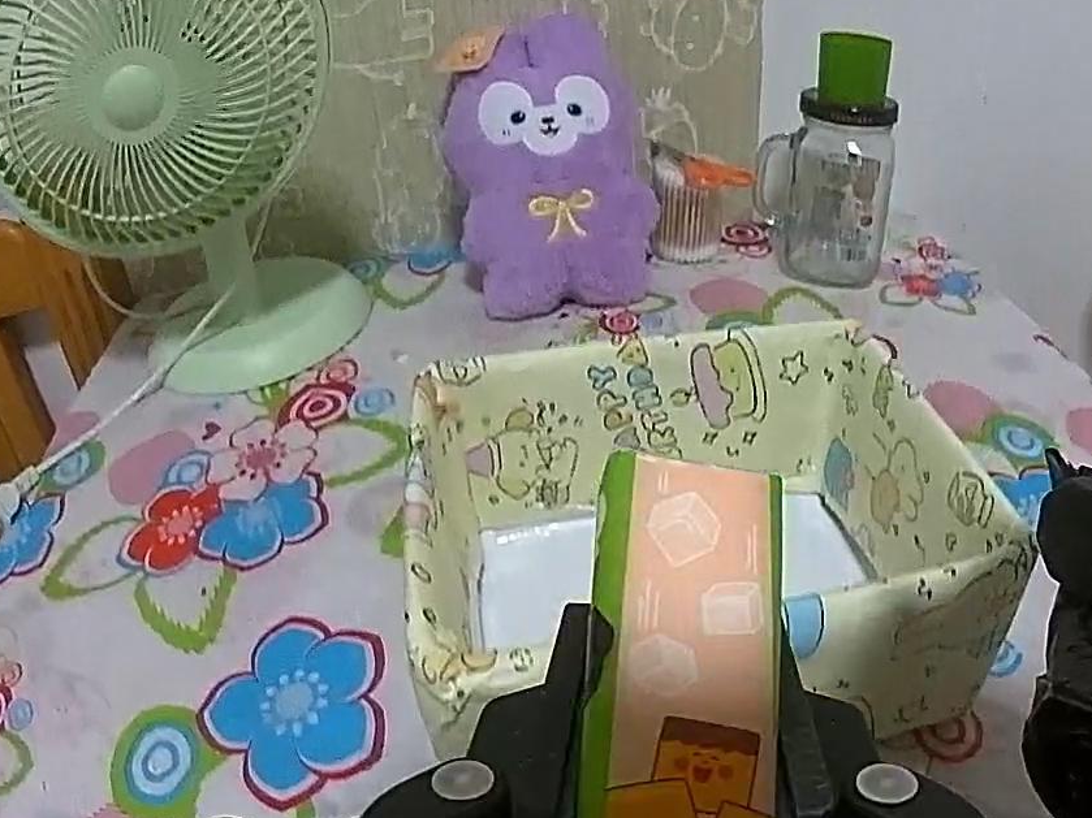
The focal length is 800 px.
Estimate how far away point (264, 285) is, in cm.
53.9
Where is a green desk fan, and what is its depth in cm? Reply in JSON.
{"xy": [150, 43], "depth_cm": 30.5}
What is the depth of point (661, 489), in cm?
9.8
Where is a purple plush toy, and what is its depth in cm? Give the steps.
Pixel: (540, 125)
Edges: (462, 185), (634, 150)
Size in the image = √((634 - 462)² + (185 - 150)²) = 176 px
Physical size ≈ 12.1 cm
Depth = focal length × physical size / size in the image = 800 × 12.1 / 176 = 55.0 cm
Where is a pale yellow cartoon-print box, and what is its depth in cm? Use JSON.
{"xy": [512, 442], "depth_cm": 33.3}
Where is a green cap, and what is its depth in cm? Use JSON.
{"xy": [851, 61], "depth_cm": 49.8}
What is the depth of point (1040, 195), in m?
0.740
